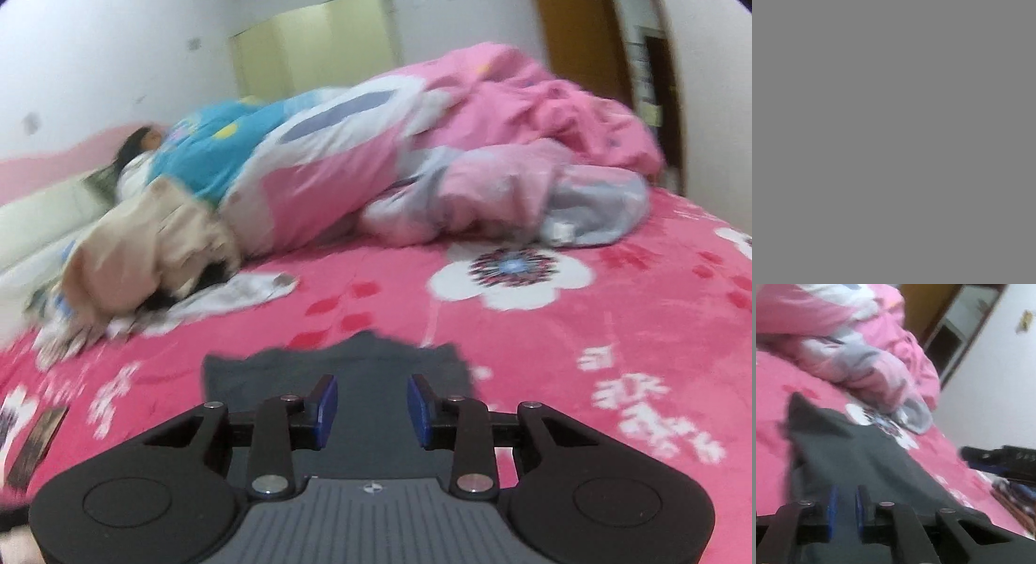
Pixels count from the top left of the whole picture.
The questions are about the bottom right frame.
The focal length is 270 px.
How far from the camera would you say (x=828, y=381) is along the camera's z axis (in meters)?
0.72

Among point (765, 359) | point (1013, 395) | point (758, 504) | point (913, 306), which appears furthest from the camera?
point (913, 306)

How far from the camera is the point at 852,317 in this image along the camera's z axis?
74.8 centimetres

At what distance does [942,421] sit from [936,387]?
1070 mm

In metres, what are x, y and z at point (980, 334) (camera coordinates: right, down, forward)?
(0.789, -0.808, 2.351)

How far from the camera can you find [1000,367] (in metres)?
2.08

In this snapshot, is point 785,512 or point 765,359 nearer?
point 785,512

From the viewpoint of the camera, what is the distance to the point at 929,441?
91.0 cm

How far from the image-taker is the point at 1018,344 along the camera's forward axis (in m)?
2.01

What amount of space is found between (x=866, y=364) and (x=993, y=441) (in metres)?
1.50

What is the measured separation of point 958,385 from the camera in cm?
237.1

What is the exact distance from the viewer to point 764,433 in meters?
0.28

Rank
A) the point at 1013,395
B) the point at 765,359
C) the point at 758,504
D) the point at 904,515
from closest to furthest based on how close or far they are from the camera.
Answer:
the point at 904,515
the point at 758,504
the point at 765,359
the point at 1013,395

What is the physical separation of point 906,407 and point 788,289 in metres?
0.48

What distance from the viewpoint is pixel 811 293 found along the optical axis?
1.989 feet

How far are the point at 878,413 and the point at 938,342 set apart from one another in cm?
243.4

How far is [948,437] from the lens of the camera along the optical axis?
7.403 feet

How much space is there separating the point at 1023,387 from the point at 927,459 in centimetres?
151.7

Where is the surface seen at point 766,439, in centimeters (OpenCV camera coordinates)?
(-13.8, 1.6, 27.1)

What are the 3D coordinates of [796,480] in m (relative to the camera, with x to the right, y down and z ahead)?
(-0.088, 0.051, 0.232)

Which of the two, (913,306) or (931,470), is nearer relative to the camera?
(931,470)

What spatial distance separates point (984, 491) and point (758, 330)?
789 millimetres

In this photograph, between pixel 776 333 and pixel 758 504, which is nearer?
pixel 758 504
